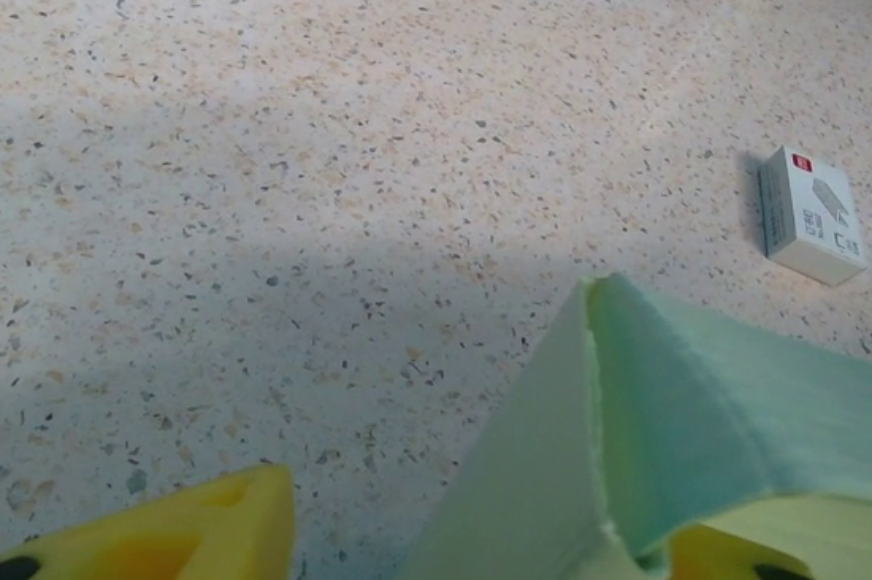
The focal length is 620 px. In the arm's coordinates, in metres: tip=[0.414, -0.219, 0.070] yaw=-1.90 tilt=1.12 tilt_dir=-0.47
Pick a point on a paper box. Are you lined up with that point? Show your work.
Paper box: at (701, 417)
Spot straight below the gripper: (320, 568)
Error right in the picture ≈ 0.018 m
Error up in the picture ≈ -0.003 m
Picture right, in the arm's axes = (cos(yaw), sin(yaw)) = (cos(-1.90), sin(-1.90)) = (-0.323, -0.946)
Picture up, in the arm's axes = (-sin(yaw), cos(yaw)) = (0.946, -0.323)
Move = error right × picture right + error up × picture up = 0.018 × (-0.323, -0.946) + (-0.003) × (0.946, -0.323) = (-0.009, -0.016) m
Goal = tip + move = (0.414, -0.219) + (-0.009, -0.016) = (0.405, -0.235) m
Distance to move = √((-0.009)² + (-0.016)²) = 0.018 m
Lined up (within 0.02 m)? 0.018 < 0.02, so yes
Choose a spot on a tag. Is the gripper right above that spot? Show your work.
Tag: at (812, 217)
Spot straight below the gripper: (320, 568)
Error right in the picture ≈ 0.178 m
Error up in the picture ≈ 0.131 m
Picture right, in the arm's axes = (cos(yaw), sin(yaw)) = (cos(-1.90), sin(-1.90)) = (-0.323, -0.946)
Picture up, in the arm's axes = (-sin(yaw), cos(yaw)) = (0.946, -0.323)
Move = error right × picture right + error up × picture up = 0.178 × (-0.323, -0.946) + 0.131 × (0.946, -0.323) = (0.066, -0.211) m
Goal = tip + move = (0.414, -0.219) + (0.066, -0.211) = (0.480, -0.430) m
Distance to move = √(0.066² + (-0.211)²) = 0.221 m
Lined up (within 0.02 m)? 0.221 ≥ 0.02, so no
